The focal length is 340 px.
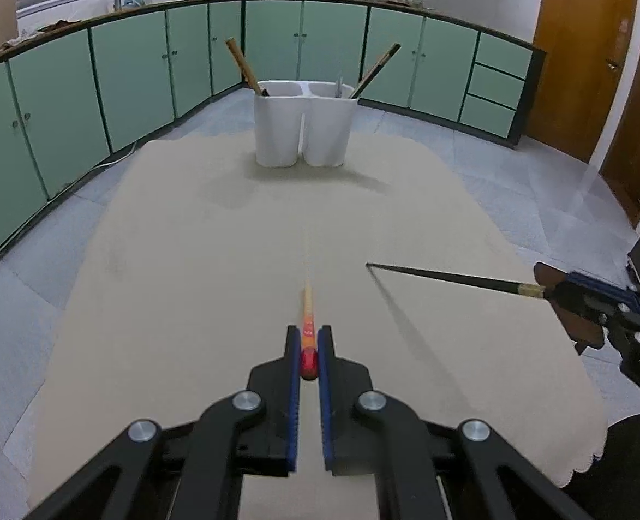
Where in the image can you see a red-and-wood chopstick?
(307, 318)

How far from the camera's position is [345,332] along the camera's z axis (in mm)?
310

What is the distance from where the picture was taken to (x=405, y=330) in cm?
31.7

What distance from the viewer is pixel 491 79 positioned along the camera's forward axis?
176.3 centimetres

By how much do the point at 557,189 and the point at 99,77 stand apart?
102.90 inches

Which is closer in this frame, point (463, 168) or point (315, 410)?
point (315, 410)

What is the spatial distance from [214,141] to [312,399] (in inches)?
19.02

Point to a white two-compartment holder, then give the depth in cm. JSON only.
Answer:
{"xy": [303, 124], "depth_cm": 46.3}

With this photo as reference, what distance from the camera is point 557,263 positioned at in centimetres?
119.4

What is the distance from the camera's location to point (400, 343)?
30.6 cm

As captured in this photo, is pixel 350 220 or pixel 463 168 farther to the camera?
pixel 463 168

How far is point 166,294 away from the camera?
319 millimetres

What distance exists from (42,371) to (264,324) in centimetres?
86.5

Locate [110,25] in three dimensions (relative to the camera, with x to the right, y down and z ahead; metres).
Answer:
(-0.955, -1.084, 1.034)

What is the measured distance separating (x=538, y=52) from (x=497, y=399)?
2272 millimetres

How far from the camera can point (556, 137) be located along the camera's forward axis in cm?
223.8

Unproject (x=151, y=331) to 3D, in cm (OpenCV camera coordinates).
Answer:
(-16.0, 6.9, 28.7)

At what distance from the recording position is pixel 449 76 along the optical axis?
1865mm

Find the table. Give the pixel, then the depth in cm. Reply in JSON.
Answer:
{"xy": [208, 280], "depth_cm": 33.8}

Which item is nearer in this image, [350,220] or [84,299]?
[84,299]
